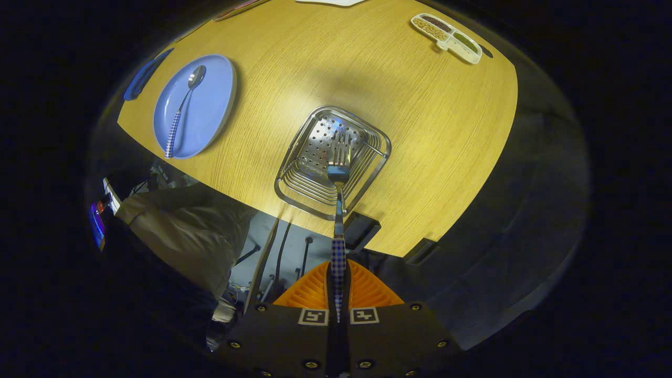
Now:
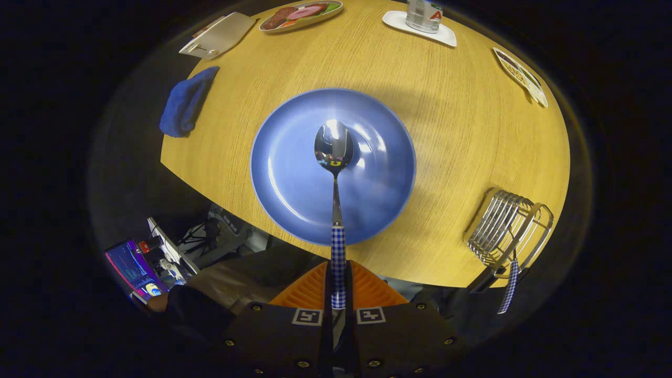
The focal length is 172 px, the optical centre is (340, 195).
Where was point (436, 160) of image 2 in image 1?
[264, 91]
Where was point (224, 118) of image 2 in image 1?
[160, 86]
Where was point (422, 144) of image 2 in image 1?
[255, 80]
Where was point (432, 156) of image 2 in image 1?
[261, 88]
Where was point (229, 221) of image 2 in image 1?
[164, 174]
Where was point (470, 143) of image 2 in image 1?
[305, 74]
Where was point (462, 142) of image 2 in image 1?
[295, 73]
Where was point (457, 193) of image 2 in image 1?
[283, 118]
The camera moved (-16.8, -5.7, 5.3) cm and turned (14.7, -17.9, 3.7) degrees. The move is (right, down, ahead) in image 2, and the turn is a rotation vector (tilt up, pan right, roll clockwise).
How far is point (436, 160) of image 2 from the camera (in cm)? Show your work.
Match in image 1: (264, 91)
Lens distortion: too large to triangulate
Depth ≈ 18.8 cm
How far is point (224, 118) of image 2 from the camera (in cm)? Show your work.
Match in image 1: (160, 86)
Lens distortion: too large to triangulate
Depth ≈ 23.5 cm
